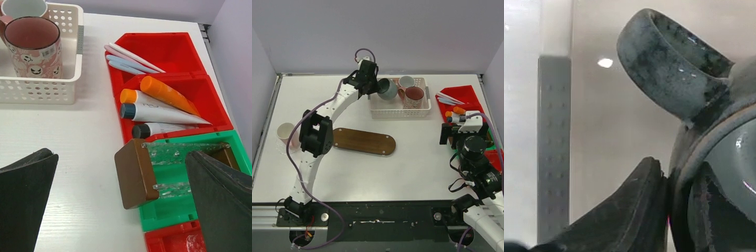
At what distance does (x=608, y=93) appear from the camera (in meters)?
0.243

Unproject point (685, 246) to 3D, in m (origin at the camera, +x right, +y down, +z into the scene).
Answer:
(0.016, 0.034, 0.122)

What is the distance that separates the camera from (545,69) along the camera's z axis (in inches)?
6.21

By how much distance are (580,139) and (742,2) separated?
126 millimetres

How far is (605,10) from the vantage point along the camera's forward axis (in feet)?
0.779

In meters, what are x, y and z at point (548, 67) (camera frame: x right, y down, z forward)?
(-0.028, -0.021, 0.157)

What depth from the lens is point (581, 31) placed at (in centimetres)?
23.7

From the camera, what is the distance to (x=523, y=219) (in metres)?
0.243

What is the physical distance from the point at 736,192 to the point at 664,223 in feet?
0.161

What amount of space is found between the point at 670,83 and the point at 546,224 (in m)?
0.075

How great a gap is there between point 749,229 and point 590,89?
16.7cm

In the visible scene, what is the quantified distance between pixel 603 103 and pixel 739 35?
9.2 centimetres

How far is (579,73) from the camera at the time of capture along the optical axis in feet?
0.781

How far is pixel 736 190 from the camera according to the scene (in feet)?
0.536

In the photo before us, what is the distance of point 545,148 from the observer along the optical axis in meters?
0.162

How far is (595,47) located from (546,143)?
9.2cm

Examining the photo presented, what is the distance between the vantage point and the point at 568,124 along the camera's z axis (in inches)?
6.42

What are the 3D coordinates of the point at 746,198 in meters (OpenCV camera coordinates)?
(0.045, 0.028, 0.164)
